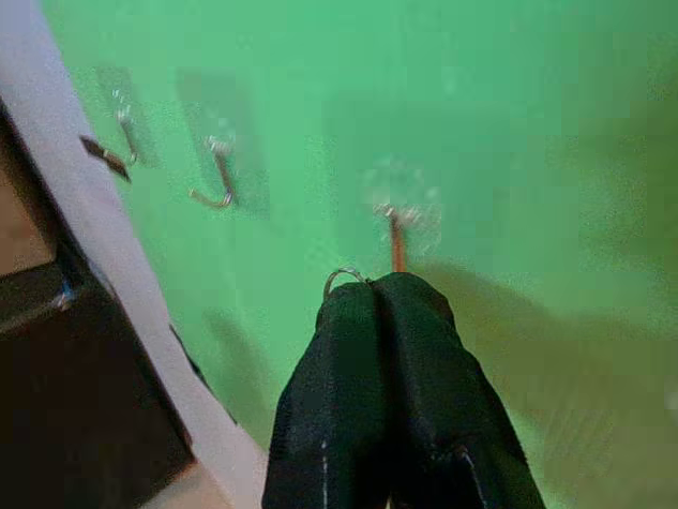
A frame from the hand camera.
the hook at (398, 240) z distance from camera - 10.9 centimeters
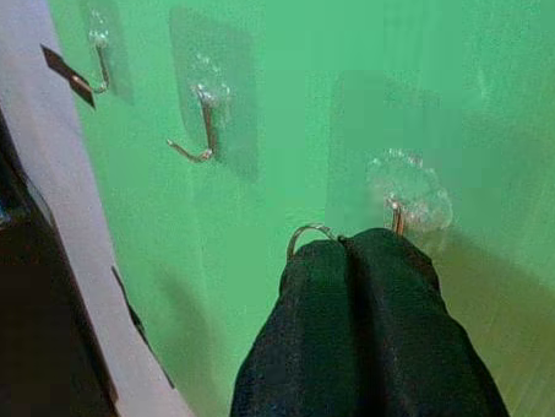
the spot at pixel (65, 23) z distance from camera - 27.0 centimeters
